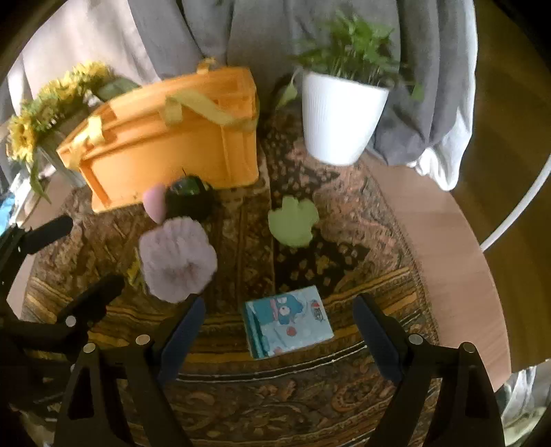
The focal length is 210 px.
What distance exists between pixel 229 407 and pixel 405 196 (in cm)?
38.4

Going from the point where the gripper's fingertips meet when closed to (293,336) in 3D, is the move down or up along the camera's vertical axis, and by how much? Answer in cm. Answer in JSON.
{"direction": "down", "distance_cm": 4.7}

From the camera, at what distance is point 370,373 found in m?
0.164

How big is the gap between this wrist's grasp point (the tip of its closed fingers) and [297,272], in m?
0.101

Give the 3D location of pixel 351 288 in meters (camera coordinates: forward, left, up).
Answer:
(0.218, -0.079, -0.057)

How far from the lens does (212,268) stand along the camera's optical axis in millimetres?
195

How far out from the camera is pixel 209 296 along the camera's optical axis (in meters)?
0.208

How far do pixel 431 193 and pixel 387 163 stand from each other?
107mm

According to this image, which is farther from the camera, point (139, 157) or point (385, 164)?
point (385, 164)

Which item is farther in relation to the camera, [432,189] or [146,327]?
[432,189]

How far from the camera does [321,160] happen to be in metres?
0.349

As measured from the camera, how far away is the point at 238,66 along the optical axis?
309mm

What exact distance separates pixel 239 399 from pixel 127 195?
1.038 ft

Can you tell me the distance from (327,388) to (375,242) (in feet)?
0.604

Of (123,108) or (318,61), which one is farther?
(123,108)

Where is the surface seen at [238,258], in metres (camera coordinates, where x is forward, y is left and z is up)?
(0.235, 0.045, -0.024)

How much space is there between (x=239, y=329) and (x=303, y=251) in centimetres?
11.2

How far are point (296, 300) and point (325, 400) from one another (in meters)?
0.105

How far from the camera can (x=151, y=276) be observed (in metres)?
0.155

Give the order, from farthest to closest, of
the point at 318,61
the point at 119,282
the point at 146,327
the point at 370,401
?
the point at 318,61 > the point at 146,327 > the point at 370,401 > the point at 119,282

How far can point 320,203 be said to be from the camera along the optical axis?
28.9 centimetres

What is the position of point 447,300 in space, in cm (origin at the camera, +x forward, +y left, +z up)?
(20.7, -22.6, -8.5)

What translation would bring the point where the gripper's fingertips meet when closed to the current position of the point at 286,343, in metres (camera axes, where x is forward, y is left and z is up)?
(0.032, -0.005, -0.053)

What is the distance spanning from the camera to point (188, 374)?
159mm

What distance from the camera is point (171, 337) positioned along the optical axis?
7.2 centimetres

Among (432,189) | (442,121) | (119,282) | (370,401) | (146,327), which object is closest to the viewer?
(119,282)

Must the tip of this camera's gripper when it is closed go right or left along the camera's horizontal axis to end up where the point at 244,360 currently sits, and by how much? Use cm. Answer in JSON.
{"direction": "left", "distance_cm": 3.3}
